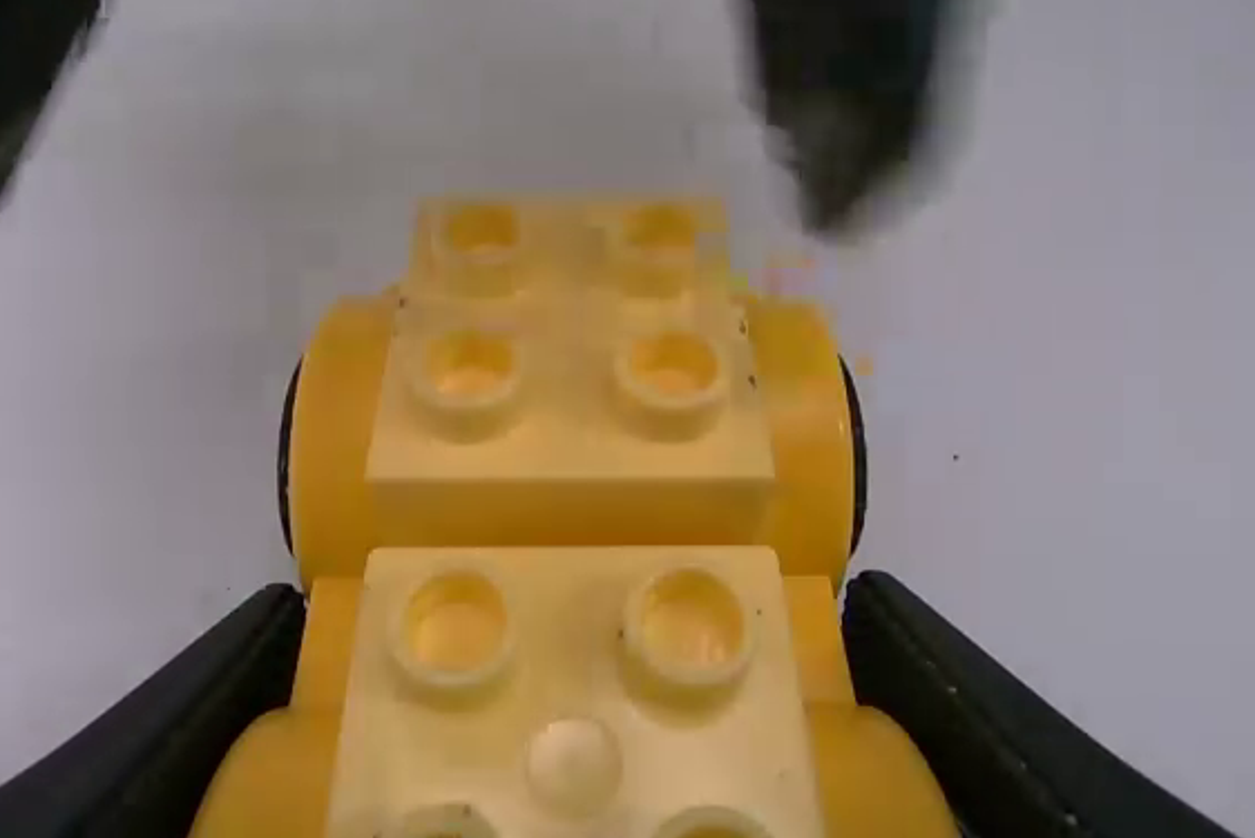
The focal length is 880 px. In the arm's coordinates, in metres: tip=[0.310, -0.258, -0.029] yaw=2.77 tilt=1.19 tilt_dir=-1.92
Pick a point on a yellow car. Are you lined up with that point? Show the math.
Yellow car: pixel (575, 472)
Where the gripper would land, going straight down: (575, 628)
Gap right in the image ≈ 0.002 m
Gap up in the image ≈ 0.000 m
Image right, in the arm's axes = (cos(yaw), sin(yaw)) = (cos(2.77), sin(2.77)) = (-0.932, 0.363)
Image up, in the arm's axes = (-sin(yaw), cos(yaw)) = (-0.363, -0.932)
Move = gap right × image right + gap up × image up = 0.002 × (-0.932, 0.363) + 0.000 × (-0.363, -0.932) = (-0.002, 0.001) m
Target = tip + move = (0.310, -0.258) + (-0.002, 0.001) = (0.308, -0.257) m
Length of the move = √((-0.002)² + 0.001²) = 0.002 m
Lined up (within 0.02 m)? 0.002 < 0.02, so yes
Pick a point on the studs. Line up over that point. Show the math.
Studs: pixel (675, 372)
Where the gripper would land, going straight down: (575, 628)
Gap right in the image ≈ 0.011 m
Gap up in the image ≈ 0.011 m
Image right, in the arm's axes = (cos(yaw), sin(yaw)) = (cos(2.77), sin(2.77)) = (-0.932, 0.363)
Image up, in the arm's axes = (-sin(yaw), cos(yaw)) = (-0.363, -0.932)
Move = gap right × image right + gap up × image up = 0.011 × (-0.932, 0.363) + 0.011 × (-0.363, -0.932) = (-0.014, -0.006) m
Target = tip + move = (0.310, -0.258) + (-0.014, -0.006) = (0.296, -0.264) m
Length of the move = √((-0.014)² + (-0.006)²) = 0.015 m
Lined up already (within 0.02 m)? 0.015 < 0.02, so yes
